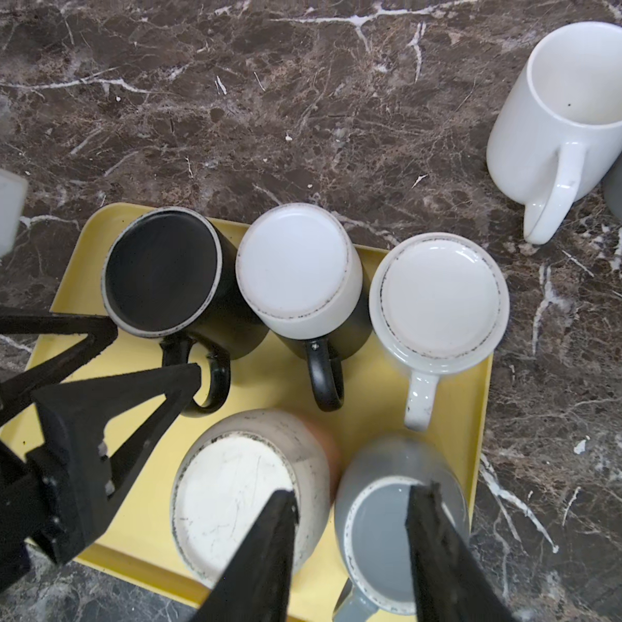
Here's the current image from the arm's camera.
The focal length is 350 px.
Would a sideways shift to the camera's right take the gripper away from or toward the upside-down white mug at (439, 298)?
toward

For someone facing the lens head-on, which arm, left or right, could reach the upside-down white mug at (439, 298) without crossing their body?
left

